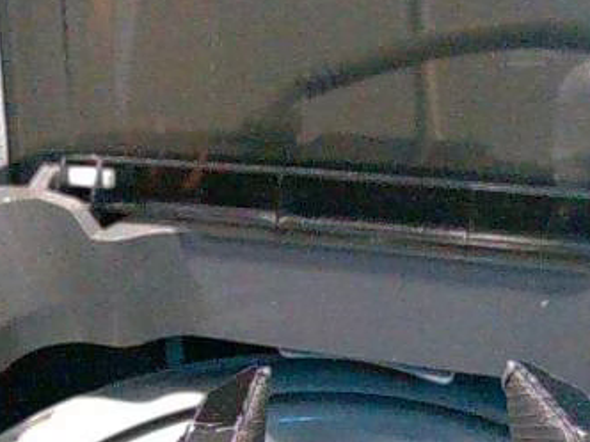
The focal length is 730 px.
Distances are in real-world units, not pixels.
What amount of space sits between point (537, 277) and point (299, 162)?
0.447 feet

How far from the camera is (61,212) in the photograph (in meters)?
0.383

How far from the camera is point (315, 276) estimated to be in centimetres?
37.7

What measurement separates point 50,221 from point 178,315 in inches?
3.36

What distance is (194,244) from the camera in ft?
1.281

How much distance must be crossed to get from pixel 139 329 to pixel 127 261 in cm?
4.2

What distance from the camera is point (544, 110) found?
34.7 cm

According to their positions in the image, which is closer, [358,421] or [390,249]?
[390,249]

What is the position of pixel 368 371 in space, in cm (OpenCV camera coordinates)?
(4.5, 9.2, 43.2)

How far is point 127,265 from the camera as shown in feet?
1.283

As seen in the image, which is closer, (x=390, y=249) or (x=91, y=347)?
(x=390, y=249)

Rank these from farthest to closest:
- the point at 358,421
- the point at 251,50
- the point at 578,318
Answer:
the point at 358,421
the point at 251,50
the point at 578,318

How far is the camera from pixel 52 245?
0.384 meters

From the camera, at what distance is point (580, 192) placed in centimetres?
33.8

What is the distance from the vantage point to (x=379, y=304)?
0.371 metres

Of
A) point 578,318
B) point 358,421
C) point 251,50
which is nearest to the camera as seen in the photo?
point 578,318

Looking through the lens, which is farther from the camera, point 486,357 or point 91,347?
point 91,347

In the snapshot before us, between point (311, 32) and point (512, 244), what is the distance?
0.144 metres

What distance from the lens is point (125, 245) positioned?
38.6 cm

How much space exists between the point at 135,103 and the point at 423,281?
18.3cm

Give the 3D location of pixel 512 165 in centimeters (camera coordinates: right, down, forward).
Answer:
(10.7, -2.7, 35.7)

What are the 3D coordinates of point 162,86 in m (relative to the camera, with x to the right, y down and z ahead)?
(-0.071, -0.072, 0.396)

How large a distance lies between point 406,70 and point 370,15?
31 mm
